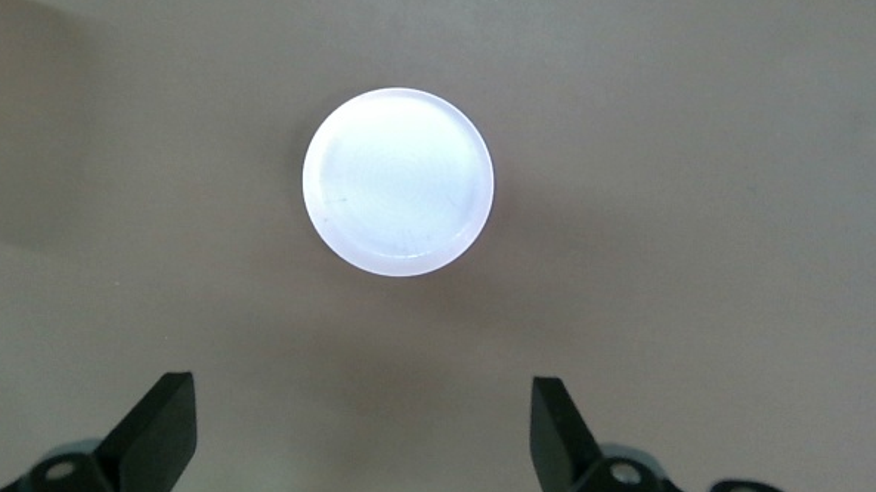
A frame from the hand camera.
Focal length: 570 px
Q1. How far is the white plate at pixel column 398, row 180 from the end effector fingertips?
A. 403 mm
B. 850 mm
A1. A

